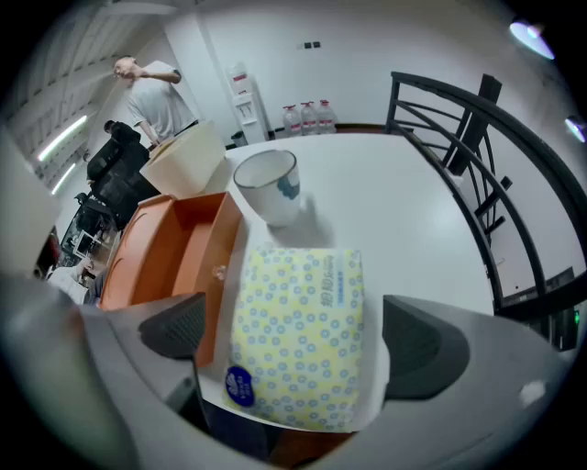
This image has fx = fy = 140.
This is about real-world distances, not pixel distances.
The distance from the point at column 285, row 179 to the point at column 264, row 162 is 2.6 inches.
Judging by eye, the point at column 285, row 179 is 5.7 inches from the camera.
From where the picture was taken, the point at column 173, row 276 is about 7.3 inches away.
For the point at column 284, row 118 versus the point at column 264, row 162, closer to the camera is the point at column 264, row 162.
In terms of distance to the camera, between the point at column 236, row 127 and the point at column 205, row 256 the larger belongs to the point at column 236, row 127.
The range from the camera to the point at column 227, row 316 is 6.2 inches.
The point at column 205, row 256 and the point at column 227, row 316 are 3.3 inches apart.
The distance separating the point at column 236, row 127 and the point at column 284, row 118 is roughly 31.1 inches.
